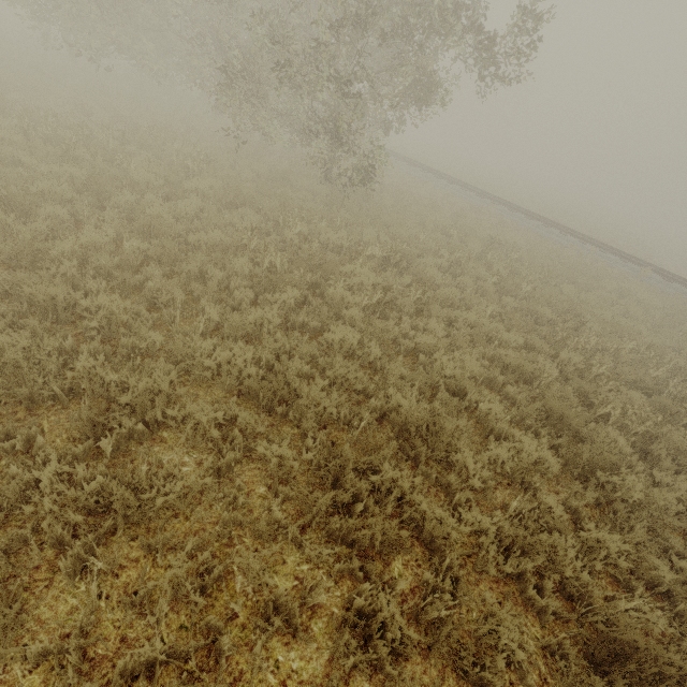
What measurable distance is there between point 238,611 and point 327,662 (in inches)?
33.9

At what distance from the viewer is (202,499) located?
3602 millimetres

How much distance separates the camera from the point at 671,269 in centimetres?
2558

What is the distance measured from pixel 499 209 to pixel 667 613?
817 inches

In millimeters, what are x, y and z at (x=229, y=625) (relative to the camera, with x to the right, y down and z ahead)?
(-962, 2371, 2891)

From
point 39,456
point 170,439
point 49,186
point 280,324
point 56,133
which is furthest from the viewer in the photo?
point 56,133

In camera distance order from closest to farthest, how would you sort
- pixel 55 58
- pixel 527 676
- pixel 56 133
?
pixel 527 676 → pixel 56 133 → pixel 55 58

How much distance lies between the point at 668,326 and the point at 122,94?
2509cm

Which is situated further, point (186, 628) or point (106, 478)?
point (106, 478)

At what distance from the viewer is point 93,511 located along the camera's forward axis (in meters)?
3.18

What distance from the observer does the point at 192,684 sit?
2.39 m

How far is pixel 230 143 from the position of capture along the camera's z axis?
562 inches

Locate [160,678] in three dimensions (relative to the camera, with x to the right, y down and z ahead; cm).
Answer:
(-136, 249, 255)

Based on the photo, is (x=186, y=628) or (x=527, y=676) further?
(x=527, y=676)

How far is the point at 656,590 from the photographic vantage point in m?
4.11

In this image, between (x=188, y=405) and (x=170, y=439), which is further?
(x=170, y=439)

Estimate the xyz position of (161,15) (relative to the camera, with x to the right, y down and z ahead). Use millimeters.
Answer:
(-7544, -13597, 14242)

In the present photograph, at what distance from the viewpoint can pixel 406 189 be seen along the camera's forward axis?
18438 millimetres

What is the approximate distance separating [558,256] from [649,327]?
476cm

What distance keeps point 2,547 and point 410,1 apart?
45.1 ft

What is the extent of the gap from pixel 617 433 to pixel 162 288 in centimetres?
797

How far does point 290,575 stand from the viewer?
10.8 feet
